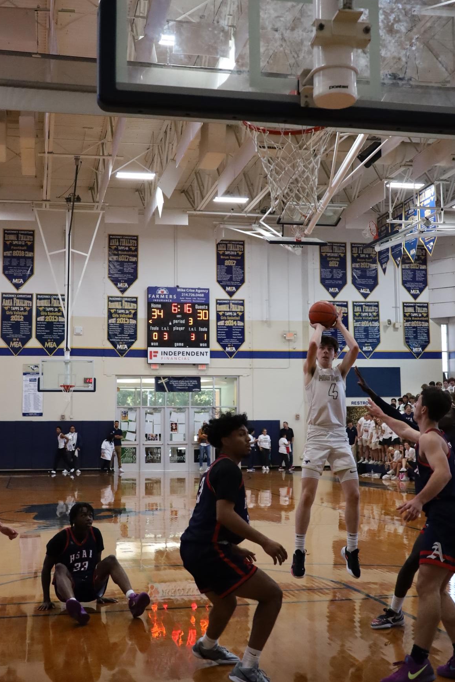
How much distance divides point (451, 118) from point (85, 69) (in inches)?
230

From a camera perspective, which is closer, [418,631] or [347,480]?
[418,631]

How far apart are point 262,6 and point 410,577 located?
3.71 meters

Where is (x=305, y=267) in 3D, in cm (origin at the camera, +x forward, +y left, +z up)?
(2306, -264, 250)

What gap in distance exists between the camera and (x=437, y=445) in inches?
146

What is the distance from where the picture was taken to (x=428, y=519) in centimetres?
380

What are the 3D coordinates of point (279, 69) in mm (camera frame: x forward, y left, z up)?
(3750, -287, 1495)

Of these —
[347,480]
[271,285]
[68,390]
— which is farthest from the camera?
[271,285]

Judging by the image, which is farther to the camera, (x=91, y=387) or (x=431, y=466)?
(x=91, y=387)

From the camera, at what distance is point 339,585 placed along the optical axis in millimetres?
5921

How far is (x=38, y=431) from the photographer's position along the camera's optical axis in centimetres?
2063

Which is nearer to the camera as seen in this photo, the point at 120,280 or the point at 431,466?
the point at 431,466

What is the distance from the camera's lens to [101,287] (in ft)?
70.9

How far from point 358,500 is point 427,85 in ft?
10.1

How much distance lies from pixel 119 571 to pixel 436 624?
2.48m

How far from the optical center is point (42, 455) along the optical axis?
67.4ft

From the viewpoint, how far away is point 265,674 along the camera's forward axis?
371 centimetres

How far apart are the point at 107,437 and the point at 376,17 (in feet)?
58.3

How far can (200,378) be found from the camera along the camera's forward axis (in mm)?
22138

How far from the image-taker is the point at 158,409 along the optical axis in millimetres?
21741

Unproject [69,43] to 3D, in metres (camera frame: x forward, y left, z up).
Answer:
(12.76, 2.97, 5.59)

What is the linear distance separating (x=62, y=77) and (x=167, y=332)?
13727mm

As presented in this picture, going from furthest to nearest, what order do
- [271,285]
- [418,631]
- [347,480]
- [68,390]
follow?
1. [271,285]
2. [68,390]
3. [347,480]
4. [418,631]
